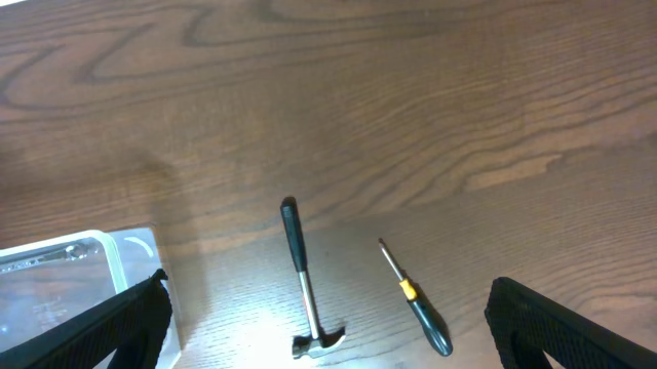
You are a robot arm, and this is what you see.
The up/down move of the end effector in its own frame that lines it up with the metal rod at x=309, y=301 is 0.222 m down.
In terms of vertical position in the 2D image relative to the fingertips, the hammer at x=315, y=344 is further down.
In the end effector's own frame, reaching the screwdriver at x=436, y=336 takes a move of 0.127 m right, 0.248 m down and 0.203 m forward.
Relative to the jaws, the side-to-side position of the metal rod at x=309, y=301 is 0.021 m left.
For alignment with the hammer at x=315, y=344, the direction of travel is left.
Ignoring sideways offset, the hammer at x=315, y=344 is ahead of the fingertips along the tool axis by 0.206 m.
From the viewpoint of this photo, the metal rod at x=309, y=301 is 0.396 m away.
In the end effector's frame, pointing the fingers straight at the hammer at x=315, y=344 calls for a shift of 0.013 m left and 0.266 m down.
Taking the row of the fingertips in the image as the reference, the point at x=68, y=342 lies below it.
